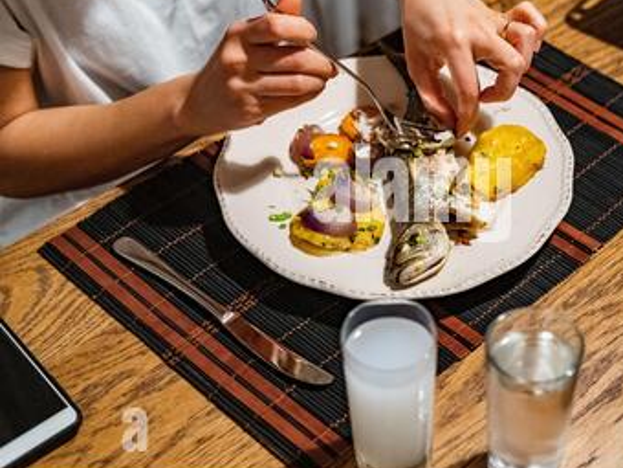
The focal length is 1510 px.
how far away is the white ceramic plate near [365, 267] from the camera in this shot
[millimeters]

1078 millimeters.

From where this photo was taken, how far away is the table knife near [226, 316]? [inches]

About 41.8 inches from the camera.

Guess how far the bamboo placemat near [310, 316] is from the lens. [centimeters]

I'd estimate 107.2 centimeters.

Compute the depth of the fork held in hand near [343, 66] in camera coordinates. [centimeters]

I'd say 114.0 centimeters.

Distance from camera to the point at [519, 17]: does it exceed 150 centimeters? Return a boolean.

false

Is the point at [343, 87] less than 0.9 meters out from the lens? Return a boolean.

false

